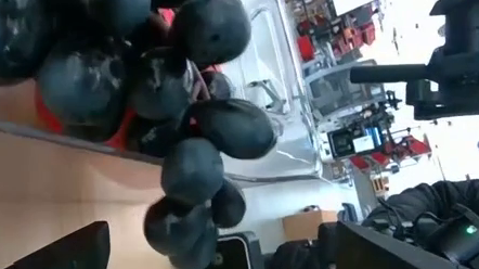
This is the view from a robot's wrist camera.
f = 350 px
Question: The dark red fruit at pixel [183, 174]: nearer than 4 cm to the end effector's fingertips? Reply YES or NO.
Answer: YES

